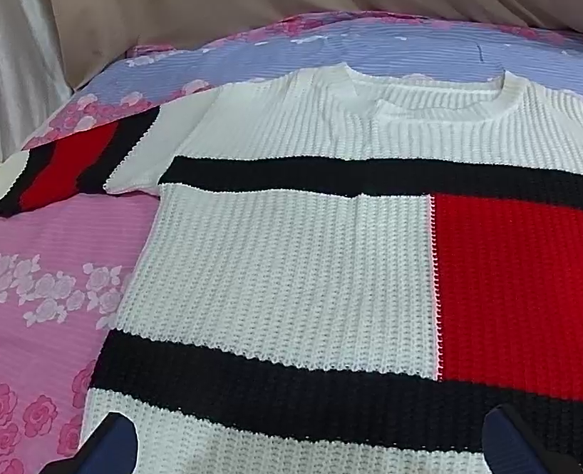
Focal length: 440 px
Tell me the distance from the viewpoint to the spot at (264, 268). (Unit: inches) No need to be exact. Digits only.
12
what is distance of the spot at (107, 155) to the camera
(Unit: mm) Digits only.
461
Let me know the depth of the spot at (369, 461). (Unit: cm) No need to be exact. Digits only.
21
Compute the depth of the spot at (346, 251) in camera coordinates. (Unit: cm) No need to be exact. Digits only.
31
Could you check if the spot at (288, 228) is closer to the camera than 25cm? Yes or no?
no
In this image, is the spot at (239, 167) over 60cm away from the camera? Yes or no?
no
